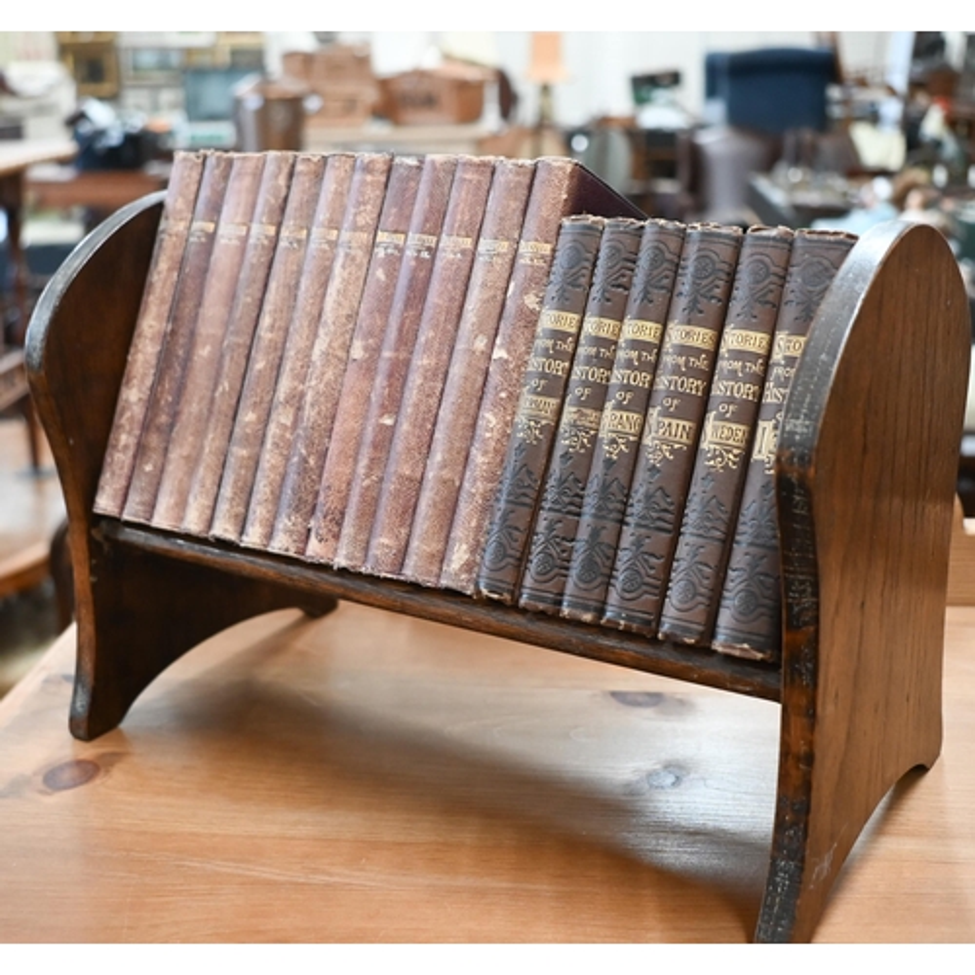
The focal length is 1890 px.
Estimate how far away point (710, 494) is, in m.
0.821
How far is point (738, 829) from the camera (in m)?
0.919
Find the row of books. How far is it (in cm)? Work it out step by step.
Pixel: (470, 387)
Endpoints: (137, 322), (775, 439)
Size in pixels = √((775 - 137)² + (439 - 322)²) = 649 px
True size ≈ 30.4 cm
Distance from the camera = focal length · true size / size in pixels = 1890 · 30.4 / 649 = 88.5 cm
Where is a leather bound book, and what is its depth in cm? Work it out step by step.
Pixel: (759, 500)
Endpoints: (740, 656), (814, 231)
Size in pixels = √((814 - 740)² + (656 - 231)²) = 431 px
True size ≈ 18.5 cm
Distance from the camera = focal length · true size / size in pixels = 1890 · 18.5 / 431 = 81.1 cm
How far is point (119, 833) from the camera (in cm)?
91.8
